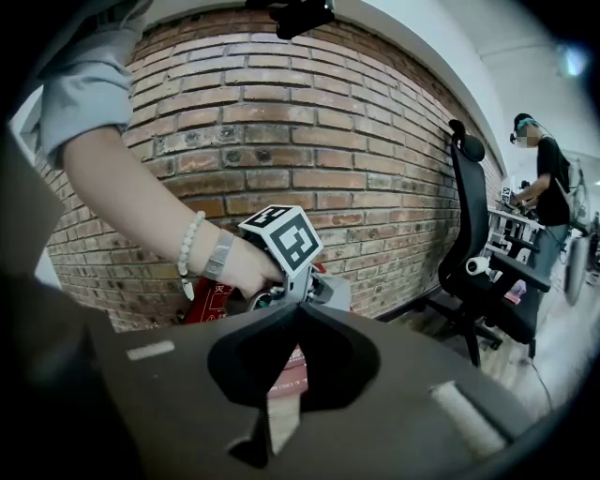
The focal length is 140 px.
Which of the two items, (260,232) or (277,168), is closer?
(260,232)

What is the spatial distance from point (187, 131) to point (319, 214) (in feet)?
1.415

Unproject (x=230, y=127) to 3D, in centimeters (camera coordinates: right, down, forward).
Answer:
(-17.6, -27.1, 28.3)

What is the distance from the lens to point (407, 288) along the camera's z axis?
69.4 centimetres

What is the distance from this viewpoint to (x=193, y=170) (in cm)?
29.2

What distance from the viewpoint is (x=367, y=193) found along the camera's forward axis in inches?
17.05

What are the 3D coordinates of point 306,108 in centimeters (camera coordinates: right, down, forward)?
(1.5, -34.8, 30.9)

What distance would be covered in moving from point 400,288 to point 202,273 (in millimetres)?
892

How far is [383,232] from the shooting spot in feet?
1.650

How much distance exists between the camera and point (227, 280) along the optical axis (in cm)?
14.1

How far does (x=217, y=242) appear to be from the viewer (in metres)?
0.135

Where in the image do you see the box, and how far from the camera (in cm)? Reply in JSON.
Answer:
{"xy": [203, 301], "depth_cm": 27.8}

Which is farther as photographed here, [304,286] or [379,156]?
[379,156]

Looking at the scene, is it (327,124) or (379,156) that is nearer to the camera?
(327,124)

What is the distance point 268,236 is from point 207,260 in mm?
67

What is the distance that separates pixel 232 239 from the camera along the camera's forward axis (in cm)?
14.9

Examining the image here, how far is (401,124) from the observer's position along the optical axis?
38.1 cm

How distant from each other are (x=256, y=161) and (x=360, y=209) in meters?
0.348
